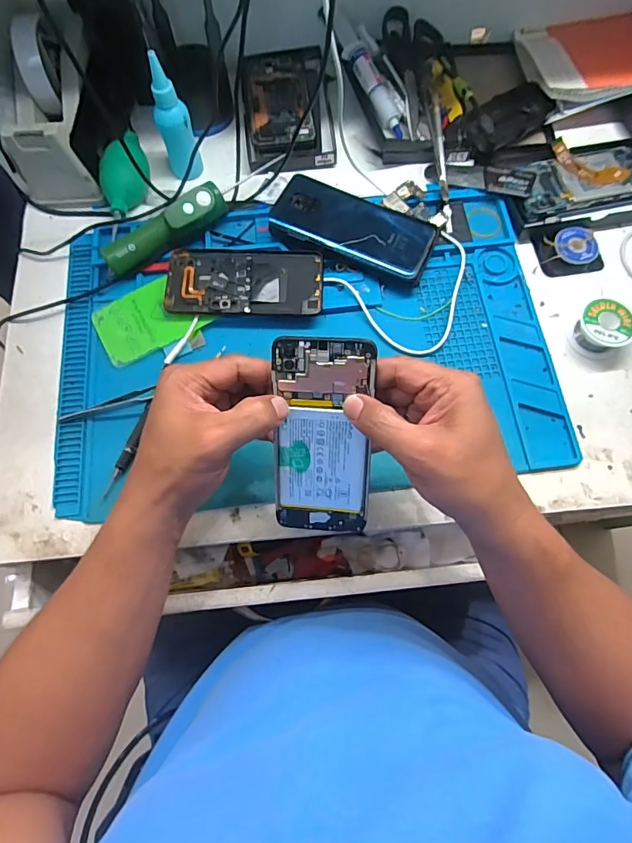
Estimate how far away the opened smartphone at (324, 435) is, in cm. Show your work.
Edges: (324, 337), (324, 531)
Actual span across the view ≈ 14.4 cm
Span in pixels = 531 − 337 = 194 px
Focal length ≈ 440 px
Depth = focal length × actual span / span in pixels = 440 × 14.4 / 194 = 32.7 cm
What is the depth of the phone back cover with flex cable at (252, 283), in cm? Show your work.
Edges: (166, 281), (323, 283)
Actual span across the view ≈ 16.1 cm
Span in pixels = √((323 − 166)² + (283 − 281)²) = 157 px
Depth = focal length × actual span / span in pixels = 440 × 16.1 / 157 = 45.1 cm
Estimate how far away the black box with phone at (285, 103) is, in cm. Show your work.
Edges: (289, 50), (289, 171)
Actual span across the view ≈ 14.5 cm
Span in pixels = 171 − 50 = 121 px
Depth = focal length × actual span / span in pixels = 440 × 14.5 / 121 = 52.7 cm
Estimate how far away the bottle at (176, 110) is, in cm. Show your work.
Edges: (148, 51), (193, 180)
Actual span across the view ≈ 14.2 cm
Span in pixels = √((193 − 148)² + (180 − 51)²) = 137 px
Depth = focal length × actual span / span in pixels = 440 × 14.2 / 137 = 45.6 cm
